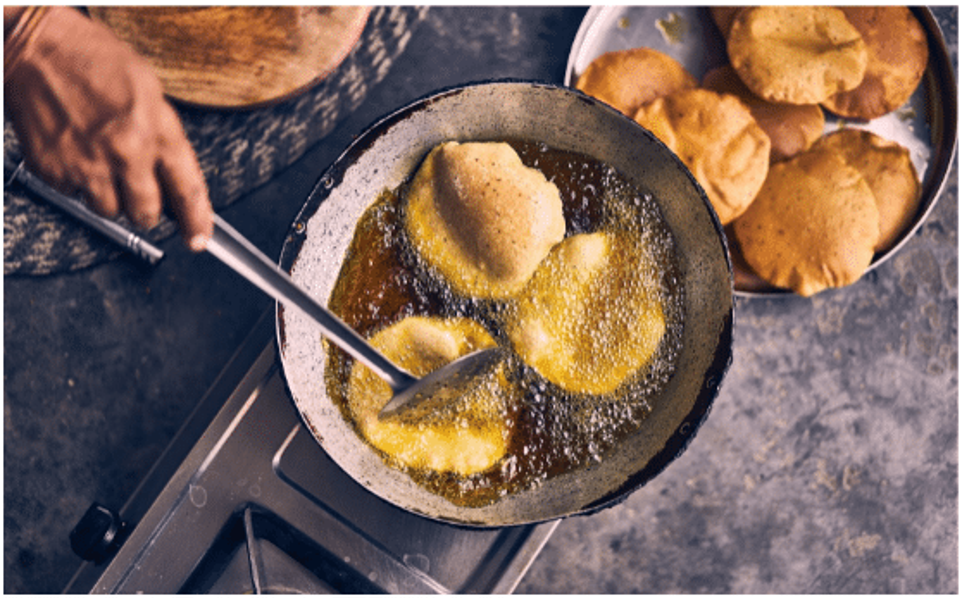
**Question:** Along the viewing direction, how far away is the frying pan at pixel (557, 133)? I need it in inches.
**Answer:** Around 24.0 inches.

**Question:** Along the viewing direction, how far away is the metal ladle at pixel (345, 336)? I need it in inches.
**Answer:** Around 21.8 inches.

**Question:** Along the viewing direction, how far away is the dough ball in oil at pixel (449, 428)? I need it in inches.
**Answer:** Around 24.0 inches.

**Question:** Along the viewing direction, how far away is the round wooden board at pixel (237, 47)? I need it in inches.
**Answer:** Around 26.3 inches.

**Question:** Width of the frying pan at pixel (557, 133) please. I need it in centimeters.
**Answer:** Around 29.8 centimeters.

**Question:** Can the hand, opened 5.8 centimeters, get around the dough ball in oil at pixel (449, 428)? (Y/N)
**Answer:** N.

